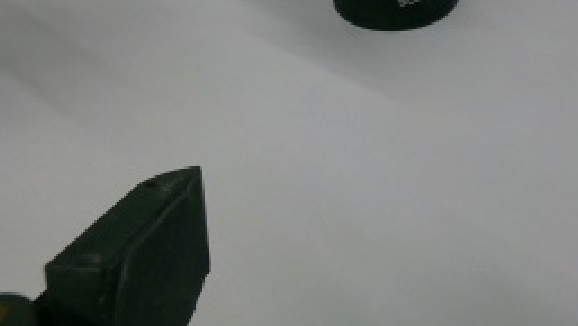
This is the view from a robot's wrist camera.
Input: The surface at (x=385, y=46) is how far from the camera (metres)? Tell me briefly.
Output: In this image, the depth of the surface at (x=385, y=46) is roughly 0.287 metres.
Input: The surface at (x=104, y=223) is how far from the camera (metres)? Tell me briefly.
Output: In this image, the depth of the surface at (x=104, y=223) is roughly 0.077 metres.
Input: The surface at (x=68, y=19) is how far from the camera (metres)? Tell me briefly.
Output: In this image, the depth of the surface at (x=68, y=19) is roughly 0.371 metres.
